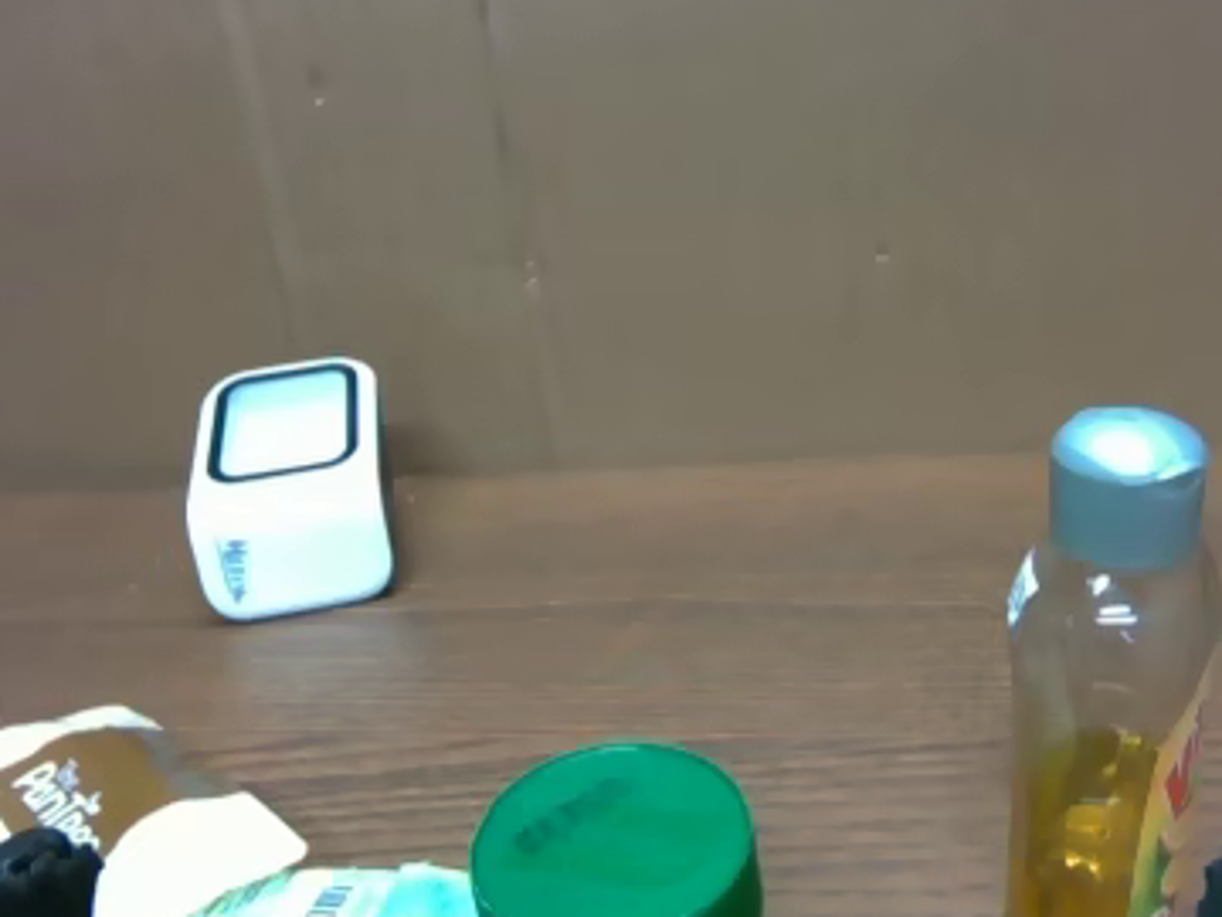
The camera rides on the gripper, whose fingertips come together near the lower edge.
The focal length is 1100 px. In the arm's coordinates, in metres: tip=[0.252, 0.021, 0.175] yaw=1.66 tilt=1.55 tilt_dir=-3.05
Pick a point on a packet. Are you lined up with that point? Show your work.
Packet: pixel (79, 776)
Going straight down, the gripper lands: below the image
Error right in the image ≈ -0.219 m
Error up in the image ≈ 0.220 m
Image right, in the arm's axes = (cos(yaw), sin(yaw)) = (cos(1.66), sin(1.66)) = (-0.089, 0.996)
Image up, in the arm's axes = (-sin(yaw), cos(yaw)) = (-0.996, -0.089)
Move = error right · image right + error up · image up = -0.219 · (-0.089, 0.996) + 0.220 · (-0.996, -0.089) = (-0.200, -0.238) m
Goal = tip + move = (0.252, 0.021) + (-0.200, -0.238) = (0.052, -0.217) m
Length of the move = √((-0.200)² + (-0.238)²) = 0.311 m
Lined up (within 0.02 m)? 0.311 ≥ 0.02, so no
